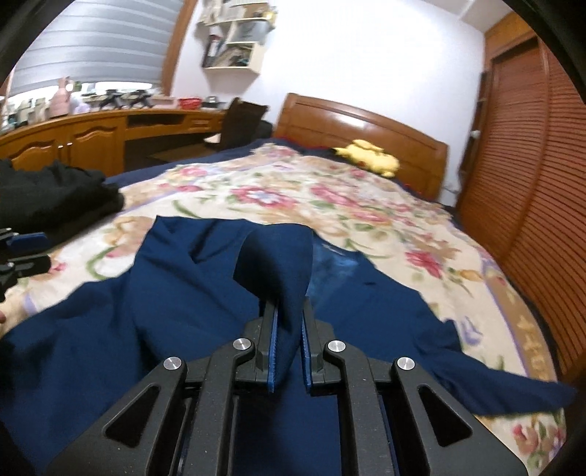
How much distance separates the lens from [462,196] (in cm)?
123.2

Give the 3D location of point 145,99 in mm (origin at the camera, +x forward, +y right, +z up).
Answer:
(1035, -924, 942)

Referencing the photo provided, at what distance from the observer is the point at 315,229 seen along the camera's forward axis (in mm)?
584

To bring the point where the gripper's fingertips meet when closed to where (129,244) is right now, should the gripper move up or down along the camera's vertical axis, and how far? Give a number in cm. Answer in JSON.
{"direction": "up", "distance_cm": 3.4}

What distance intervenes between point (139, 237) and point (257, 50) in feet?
6.681

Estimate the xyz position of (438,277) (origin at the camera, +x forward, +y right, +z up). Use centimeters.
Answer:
(49.5, 40.0, -9.1)

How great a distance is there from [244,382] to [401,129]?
1990 millimetres

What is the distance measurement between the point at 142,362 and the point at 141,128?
1374mm

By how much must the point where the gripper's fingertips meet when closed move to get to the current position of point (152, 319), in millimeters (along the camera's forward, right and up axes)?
(48, -127, -36)

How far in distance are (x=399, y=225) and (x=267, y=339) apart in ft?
2.834

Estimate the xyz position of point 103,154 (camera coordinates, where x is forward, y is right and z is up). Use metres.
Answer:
(0.832, -0.972, 0.468)

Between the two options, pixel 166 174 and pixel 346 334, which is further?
pixel 166 174

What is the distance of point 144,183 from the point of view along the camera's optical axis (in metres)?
0.604

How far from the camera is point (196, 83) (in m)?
1.669

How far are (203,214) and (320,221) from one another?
0.319m

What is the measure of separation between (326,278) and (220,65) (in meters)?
2.209

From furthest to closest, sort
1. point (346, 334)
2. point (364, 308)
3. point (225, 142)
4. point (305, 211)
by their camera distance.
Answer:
point (225, 142), point (305, 211), point (364, 308), point (346, 334)

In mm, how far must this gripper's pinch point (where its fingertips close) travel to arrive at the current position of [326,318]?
206

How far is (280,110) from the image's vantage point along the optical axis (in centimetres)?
181.0

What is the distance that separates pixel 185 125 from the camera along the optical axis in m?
1.370

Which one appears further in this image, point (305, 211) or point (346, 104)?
point (346, 104)

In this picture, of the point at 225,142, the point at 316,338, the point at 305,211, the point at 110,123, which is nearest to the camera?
the point at 316,338

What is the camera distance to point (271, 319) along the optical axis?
0.091m

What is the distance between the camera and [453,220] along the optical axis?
1155mm

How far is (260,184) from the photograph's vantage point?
81.4 centimetres

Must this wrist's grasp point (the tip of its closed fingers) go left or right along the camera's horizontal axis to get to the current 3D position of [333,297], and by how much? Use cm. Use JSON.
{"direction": "right", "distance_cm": 7.6}

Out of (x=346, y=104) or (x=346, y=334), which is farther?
(x=346, y=104)
